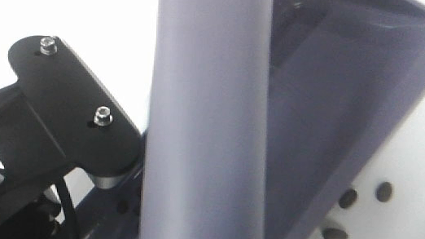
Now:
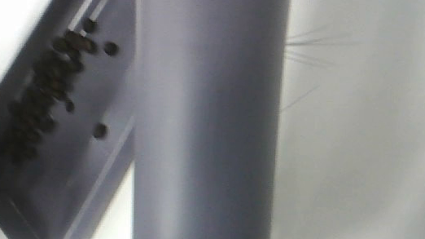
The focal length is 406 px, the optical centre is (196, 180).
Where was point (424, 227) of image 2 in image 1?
out of view
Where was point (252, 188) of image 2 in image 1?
moved
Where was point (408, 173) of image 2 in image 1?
out of view
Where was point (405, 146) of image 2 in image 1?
out of view
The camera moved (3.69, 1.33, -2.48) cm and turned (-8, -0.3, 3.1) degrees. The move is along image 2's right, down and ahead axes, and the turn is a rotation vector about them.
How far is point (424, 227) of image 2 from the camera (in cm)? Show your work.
Same point in image 1: out of view, so can't triangulate
Depth by eye ~ 21.4 cm
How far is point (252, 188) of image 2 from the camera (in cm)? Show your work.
Same point in image 1: it moved, so can't triangulate
Depth by eye ~ 8.4 cm
